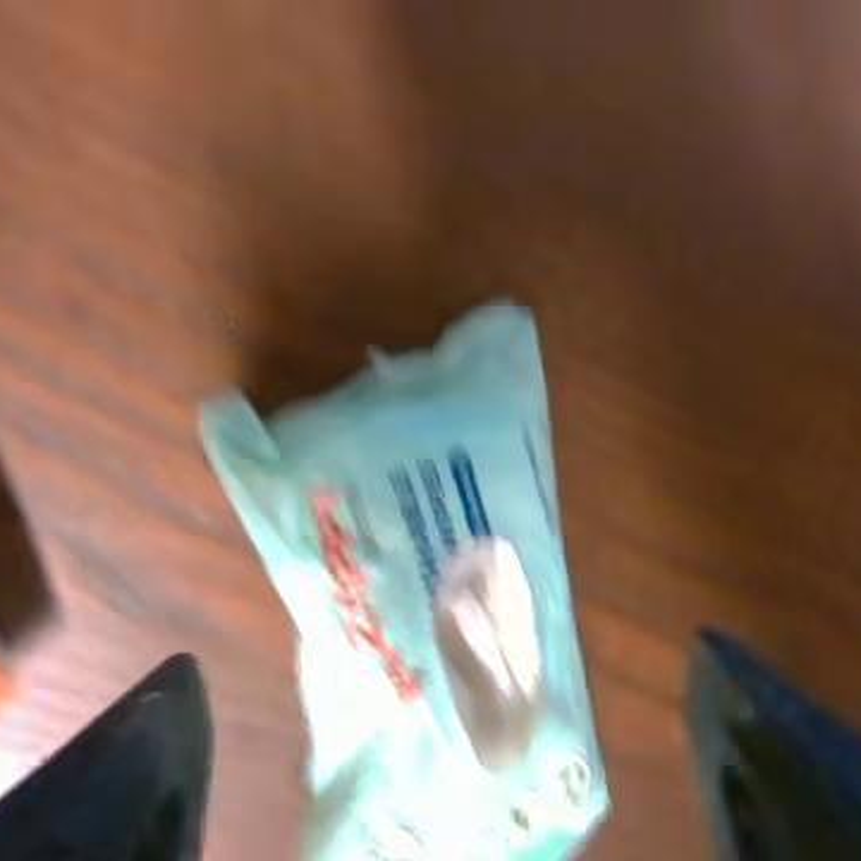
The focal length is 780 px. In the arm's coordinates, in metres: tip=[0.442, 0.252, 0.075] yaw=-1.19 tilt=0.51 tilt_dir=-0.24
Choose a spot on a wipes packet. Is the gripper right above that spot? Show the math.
Wipes packet: at (429, 601)
Going straight down, the gripper lands at: (331, 598)
Gap right in the picture ≈ 0.018 m
Gap up in the picture ≈ 0.000 m
Picture right, in the arm's axes = (cos(yaw), sin(yaw)) = (cos(-1.19), sin(-1.19)) = (0.372, -0.928)
Picture up, in the arm's axes = (-sin(yaw), cos(yaw)) = (0.928, 0.372)
Move = gap right × picture right + gap up × picture up = 0.018 × (0.372, -0.928) + 0.000 × (0.928, 0.372) = (0.007, -0.017) m
Target = tip + move = (0.442, 0.252) + (0.007, -0.017) = (0.449, 0.235) m
Length of the move = √(0.007² + (-0.017)²) = 0.018 m
Lined up (within 0.02 m)? 0.018 < 0.02, so yes
